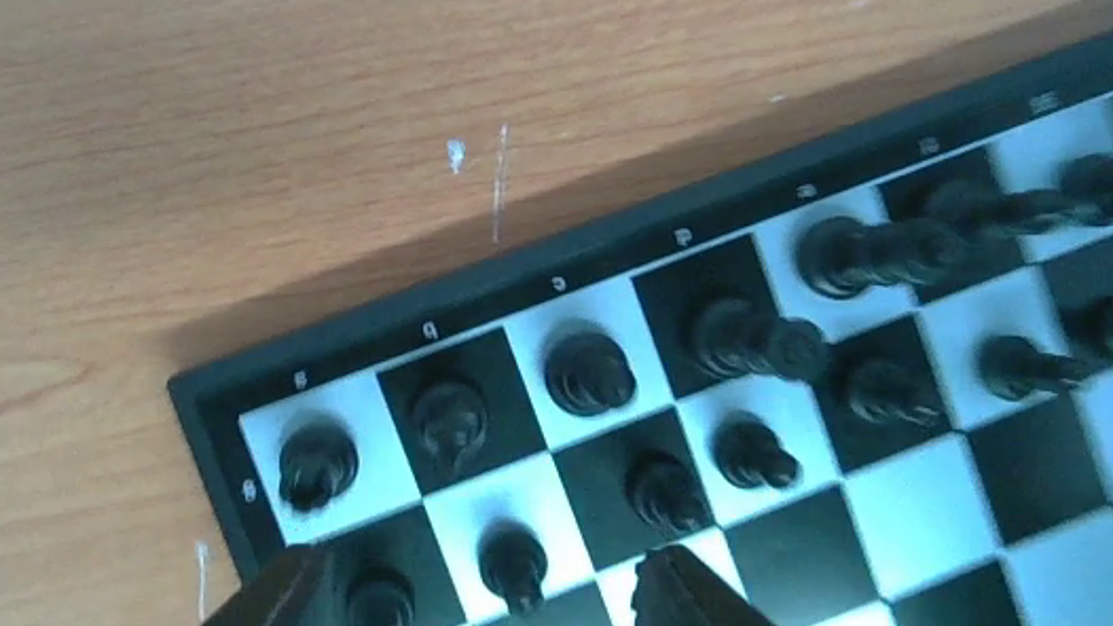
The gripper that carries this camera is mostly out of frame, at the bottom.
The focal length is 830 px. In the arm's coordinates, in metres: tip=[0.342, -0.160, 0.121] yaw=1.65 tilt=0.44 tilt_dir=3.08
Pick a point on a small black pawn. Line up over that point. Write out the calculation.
Small black pawn: at (747, 453)
Going straight down, the gripper lands at: (459, 449)
Gap right in the image ≈ 0.065 m
Gap up in the image ≈ 0.000 m
Image right, in the arm's axes = (cos(yaw), sin(yaw)) = (cos(1.65), sin(1.65)) = (-0.079, 0.997)
Image up, in the arm's axes = (-sin(yaw), cos(yaw)) = (-0.997, -0.079)
Move = gap right × image right + gap up × image up = 0.065 × (-0.079, 0.997) + 0.000 × (-0.997, -0.079) = (-0.005, 0.065) m
Goal = tip + move = (0.342, -0.160) + (-0.005, 0.065) = (0.337, -0.095) m
Length of the move = √((-0.005)² + 0.065²) = 0.065 m
Lined up before moving (within 0.02 m)? 0.065 ≥ 0.02, so no
